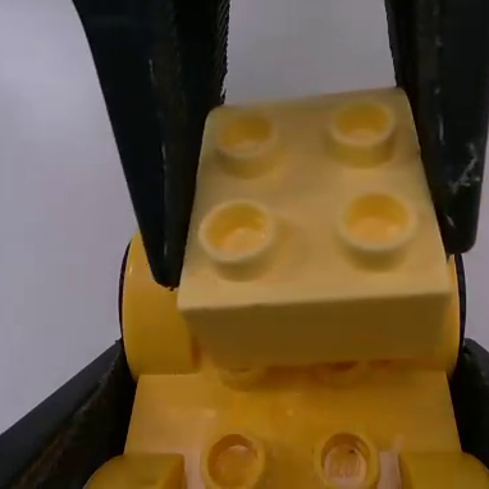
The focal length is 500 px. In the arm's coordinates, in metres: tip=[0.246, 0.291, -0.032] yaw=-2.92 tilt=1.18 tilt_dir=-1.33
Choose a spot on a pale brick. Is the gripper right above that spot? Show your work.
Pale brick: at (309, 220)
Spot straight below the gripper: (295, 371)
Offset right in the image ≈ 0.003 m
Offset up in the image ≈ 0.005 m
Image right, in the arm's axes = (cos(yaw), sin(yaw)) = (cos(-2.92), sin(-2.92)) = (-0.976, -0.220)
Image up, in the arm's axes = (-sin(yaw), cos(yaw)) = (0.220, -0.976)
Move = offset right · image right + offset up · image up = 0.003 · (-0.976, -0.220) + 0.005 · (0.220, -0.976) = (-0.002, -0.006) m
New position = tip + move = (0.246, 0.291) + (-0.002, -0.006) = (0.244, 0.285) m
Distance to move = √((-0.002)² + (-0.006)²) = 0.006 m
Lined up (within 0.02 m)? 0.006 < 0.02, so yes
